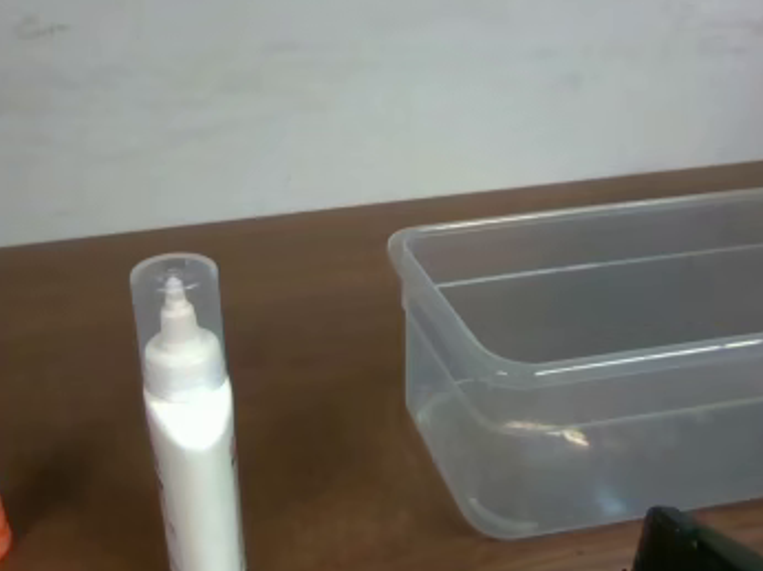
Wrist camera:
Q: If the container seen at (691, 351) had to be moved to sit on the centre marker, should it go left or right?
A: Left.
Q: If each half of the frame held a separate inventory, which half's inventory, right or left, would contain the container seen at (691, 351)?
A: Right.
